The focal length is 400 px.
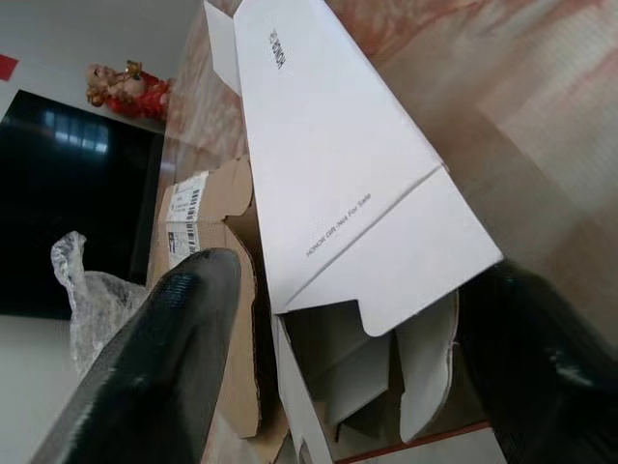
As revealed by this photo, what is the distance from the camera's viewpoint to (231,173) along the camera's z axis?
19.2 centimetres

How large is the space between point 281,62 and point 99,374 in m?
0.142

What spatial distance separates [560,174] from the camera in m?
0.096

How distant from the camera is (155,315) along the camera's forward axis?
6.4 centimetres

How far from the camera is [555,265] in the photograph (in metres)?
0.092

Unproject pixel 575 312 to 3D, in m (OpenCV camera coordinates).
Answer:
(0.045, 0.013, 0.066)

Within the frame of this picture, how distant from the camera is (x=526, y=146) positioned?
10.6 cm

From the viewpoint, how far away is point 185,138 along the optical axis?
0.554m

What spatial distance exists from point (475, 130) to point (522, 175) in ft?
0.078

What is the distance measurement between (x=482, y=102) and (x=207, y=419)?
0.116 metres

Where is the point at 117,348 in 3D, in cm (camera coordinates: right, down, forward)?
(-3.0, 1.8, 6.0)

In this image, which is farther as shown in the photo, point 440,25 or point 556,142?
point 440,25

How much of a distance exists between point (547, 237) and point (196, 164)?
0.411 m

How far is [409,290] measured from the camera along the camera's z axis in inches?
2.69

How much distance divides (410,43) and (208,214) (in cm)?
12.9

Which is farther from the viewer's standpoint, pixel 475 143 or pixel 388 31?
pixel 388 31

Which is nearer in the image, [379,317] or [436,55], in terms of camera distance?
[379,317]

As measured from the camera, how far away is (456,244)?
0.064m

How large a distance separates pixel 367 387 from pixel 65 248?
376mm

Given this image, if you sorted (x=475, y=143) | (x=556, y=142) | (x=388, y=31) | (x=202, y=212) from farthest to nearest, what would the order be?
(x=202, y=212) > (x=388, y=31) > (x=475, y=143) > (x=556, y=142)

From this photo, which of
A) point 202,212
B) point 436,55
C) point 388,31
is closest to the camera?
point 436,55

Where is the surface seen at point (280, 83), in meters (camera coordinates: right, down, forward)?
(-0.013, -0.061, 0.158)

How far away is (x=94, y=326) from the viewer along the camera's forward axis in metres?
0.357
